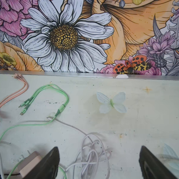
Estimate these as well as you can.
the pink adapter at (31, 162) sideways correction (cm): 14.8 left
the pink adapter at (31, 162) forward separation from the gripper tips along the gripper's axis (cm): 7.5
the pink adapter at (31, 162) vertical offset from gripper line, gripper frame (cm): 13.9 down
